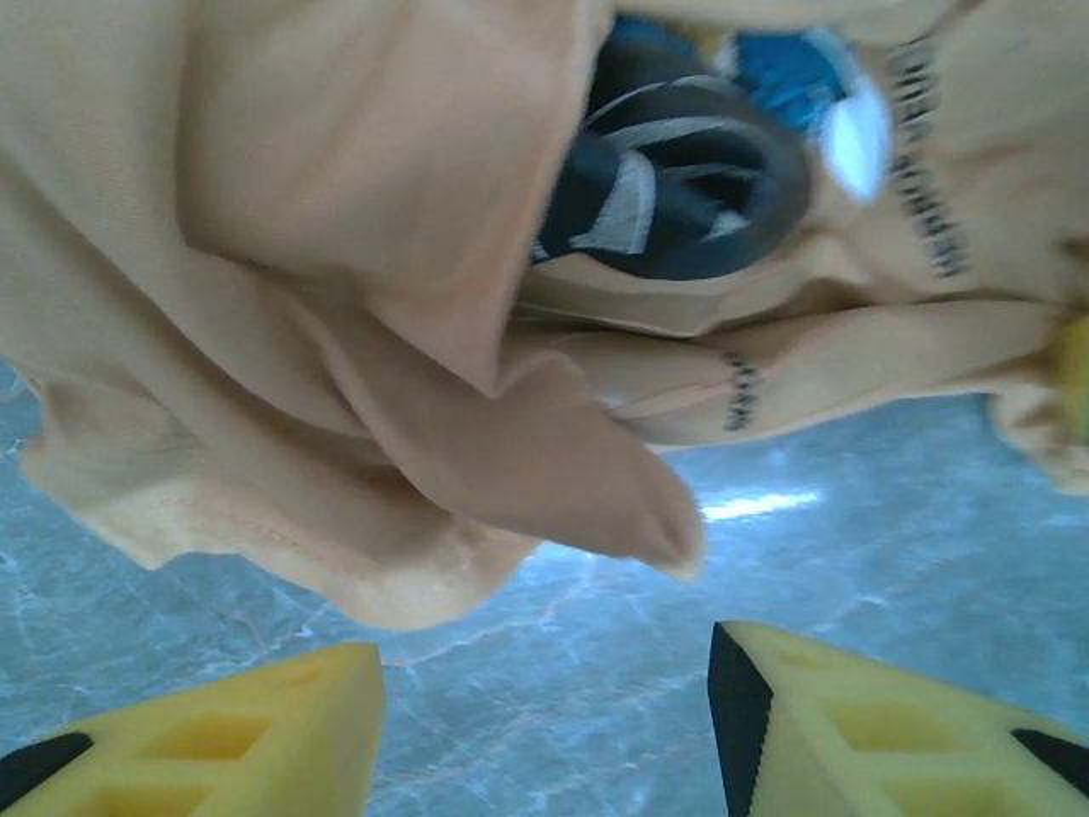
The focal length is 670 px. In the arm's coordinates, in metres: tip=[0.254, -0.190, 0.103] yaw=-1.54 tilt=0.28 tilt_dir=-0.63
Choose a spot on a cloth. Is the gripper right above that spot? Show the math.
Cloth: pixel (198, 370)
Where the gripper would land: (488, 465)
Offset right in the picture ≈ -0.051 m
Offset up in the picture ≈ 0.038 m
Picture right, in the arm's axes = (cos(yaw), sin(yaw)) = (cos(-1.54), sin(-1.54)) = (0.031, -1.000)
Picture up, in the arm's axes = (-sin(yaw), cos(yaw)) = (1.000, 0.031)
Move = offset right * picture right + offset up * picture up = -0.051 * (0.031, -1.000) + 0.038 * (1.000, 0.031) = (0.036, 0.052) m
Target = tip + move = (0.254, -0.190) + (0.036, 0.052) = (0.290, -0.138) m
Length of the move = sqrt(0.036^2 + 0.052^2) = 0.063 m
Lined up (within 0.02 m)? 0.063 >= 0.02, so no
